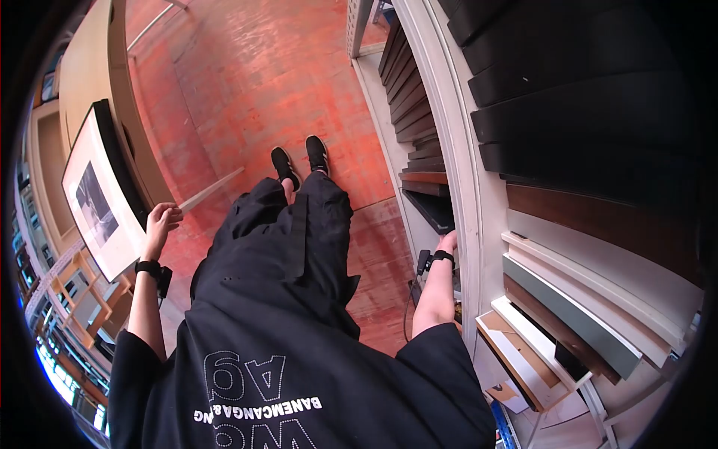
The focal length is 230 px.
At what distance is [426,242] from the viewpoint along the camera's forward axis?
126.3 centimetres

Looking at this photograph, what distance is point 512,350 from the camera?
0.828ft

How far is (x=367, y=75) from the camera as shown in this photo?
871 millimetres

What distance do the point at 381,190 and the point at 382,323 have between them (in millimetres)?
1035

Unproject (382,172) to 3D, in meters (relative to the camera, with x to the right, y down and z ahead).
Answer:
(0.108, -0.255, 1.255)

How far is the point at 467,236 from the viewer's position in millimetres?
296

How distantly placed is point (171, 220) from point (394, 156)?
930 millimetres

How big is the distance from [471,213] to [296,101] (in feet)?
3.586

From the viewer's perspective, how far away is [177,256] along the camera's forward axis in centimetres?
128.0

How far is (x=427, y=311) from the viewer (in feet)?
1.355

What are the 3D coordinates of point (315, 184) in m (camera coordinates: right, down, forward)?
(-0.144, -0.105, 0.677)

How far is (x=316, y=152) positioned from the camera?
111.5cm

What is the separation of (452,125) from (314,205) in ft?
1.390

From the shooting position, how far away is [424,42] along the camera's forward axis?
0.597 feet

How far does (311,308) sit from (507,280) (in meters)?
0.314

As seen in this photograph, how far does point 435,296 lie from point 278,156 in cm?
102.8

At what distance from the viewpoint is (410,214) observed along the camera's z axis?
3.901 feet

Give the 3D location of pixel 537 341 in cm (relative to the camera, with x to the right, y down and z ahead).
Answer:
(24.6, 17.2, 21.8)
